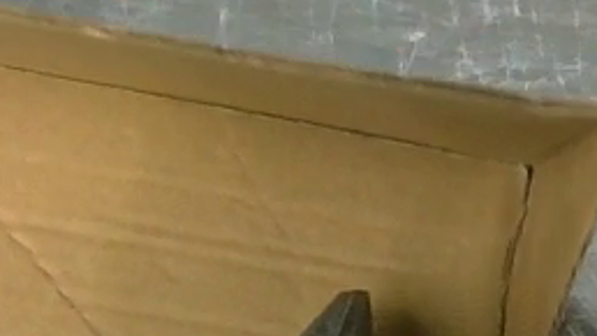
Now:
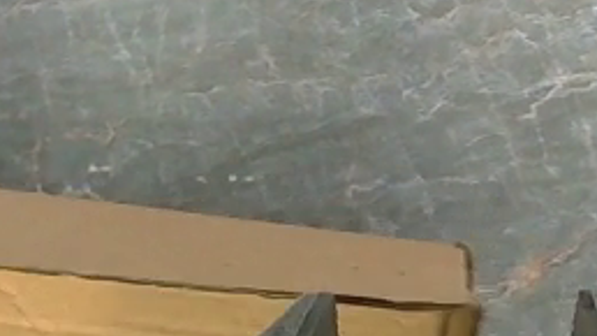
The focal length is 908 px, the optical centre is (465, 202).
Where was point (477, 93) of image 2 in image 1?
hidden
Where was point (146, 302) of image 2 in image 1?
moved
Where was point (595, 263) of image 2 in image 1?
out of view
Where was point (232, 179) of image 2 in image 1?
hidden
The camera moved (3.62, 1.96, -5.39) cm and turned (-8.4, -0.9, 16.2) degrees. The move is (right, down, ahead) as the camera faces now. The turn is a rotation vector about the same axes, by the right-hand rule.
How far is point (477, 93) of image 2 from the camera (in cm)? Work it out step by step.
In image 1: hidden, so can't triangulate
Depth ~ 41.0 cm
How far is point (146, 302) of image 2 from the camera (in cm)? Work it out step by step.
In image 1: it moved, so can't triangulate
Depth ~ 16.7 cm
